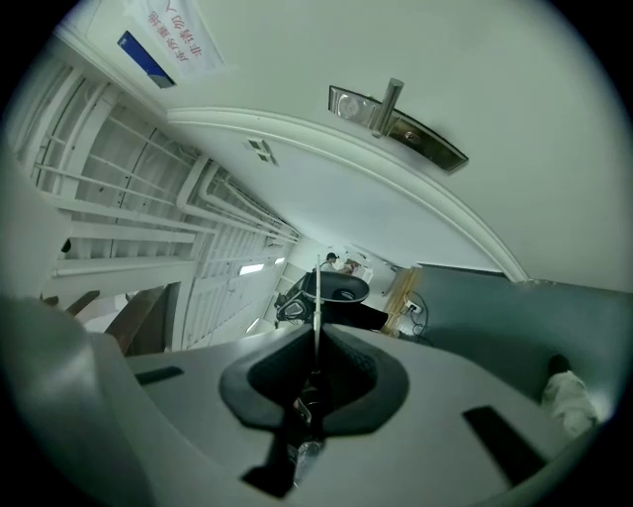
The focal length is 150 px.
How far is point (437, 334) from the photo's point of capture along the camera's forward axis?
837 mm

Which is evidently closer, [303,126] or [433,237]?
[303,126]

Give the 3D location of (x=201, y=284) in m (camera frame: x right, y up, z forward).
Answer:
(-1.659, -0.473, 1.799)

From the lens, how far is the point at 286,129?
40.7 centimetres

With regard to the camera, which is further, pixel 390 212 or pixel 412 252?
pixel 412 252

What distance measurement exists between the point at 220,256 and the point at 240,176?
1341 mm

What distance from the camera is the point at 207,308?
211.6cm

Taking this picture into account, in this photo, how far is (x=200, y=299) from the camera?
1.882 metres

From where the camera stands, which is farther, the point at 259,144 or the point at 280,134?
the point at 259,144

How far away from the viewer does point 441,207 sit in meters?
0.411

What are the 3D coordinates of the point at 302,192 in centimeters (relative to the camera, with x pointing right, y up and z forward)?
(-11.5, 44.0, 107.2)

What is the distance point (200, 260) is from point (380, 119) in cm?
218.2

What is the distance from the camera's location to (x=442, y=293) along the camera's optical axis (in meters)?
0.967

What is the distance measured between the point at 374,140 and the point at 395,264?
227.1 centimetres

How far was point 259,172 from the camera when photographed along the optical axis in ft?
3.306

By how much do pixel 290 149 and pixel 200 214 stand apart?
4.125 ft

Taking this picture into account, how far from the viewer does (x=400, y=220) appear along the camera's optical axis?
72.8cm
